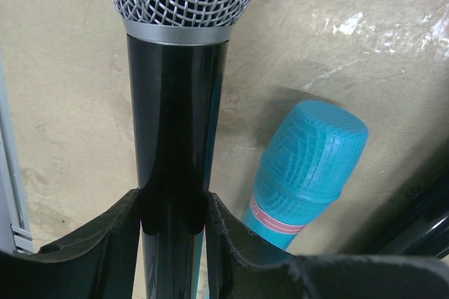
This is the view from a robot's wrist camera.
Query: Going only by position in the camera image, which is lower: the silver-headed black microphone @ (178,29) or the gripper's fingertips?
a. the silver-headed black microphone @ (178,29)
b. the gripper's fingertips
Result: b.
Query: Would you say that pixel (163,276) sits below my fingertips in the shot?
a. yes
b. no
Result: a.
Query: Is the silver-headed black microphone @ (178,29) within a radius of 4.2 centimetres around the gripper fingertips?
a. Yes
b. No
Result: b.
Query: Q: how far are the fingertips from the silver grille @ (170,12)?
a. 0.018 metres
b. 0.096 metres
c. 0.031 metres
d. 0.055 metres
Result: b.
